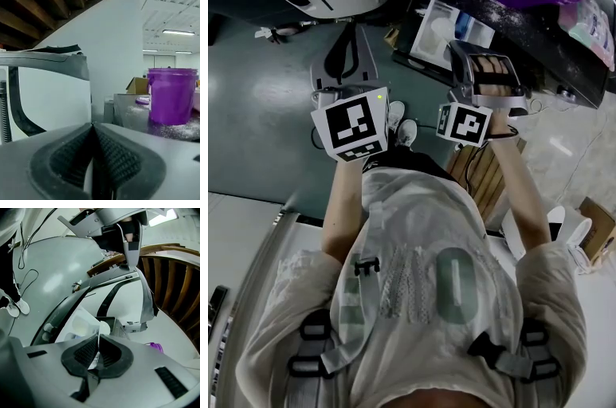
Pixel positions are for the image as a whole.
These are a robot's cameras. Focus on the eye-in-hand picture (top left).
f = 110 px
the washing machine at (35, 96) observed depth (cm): 36
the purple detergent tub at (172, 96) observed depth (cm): 30
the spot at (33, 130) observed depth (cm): 37
